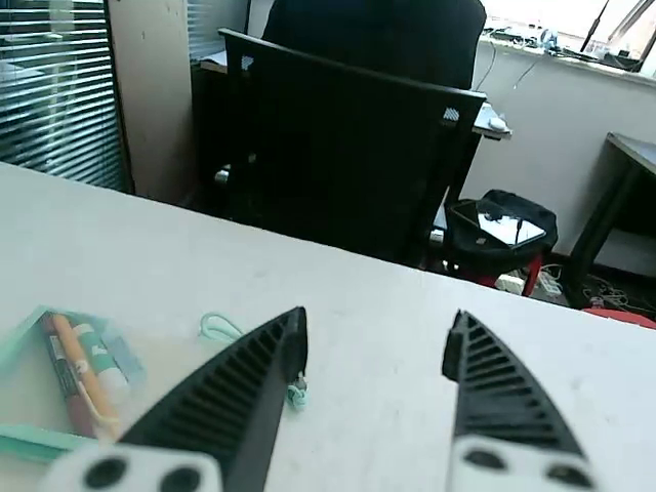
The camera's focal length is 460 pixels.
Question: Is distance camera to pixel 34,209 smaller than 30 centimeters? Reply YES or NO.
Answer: NO

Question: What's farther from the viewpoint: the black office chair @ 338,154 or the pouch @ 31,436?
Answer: black office chair

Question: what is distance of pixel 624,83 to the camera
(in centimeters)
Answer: 184.2

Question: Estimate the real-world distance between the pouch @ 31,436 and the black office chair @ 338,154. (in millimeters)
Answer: 665

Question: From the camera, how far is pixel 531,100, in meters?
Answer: 1.927

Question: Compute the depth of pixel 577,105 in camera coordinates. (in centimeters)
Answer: 190.3

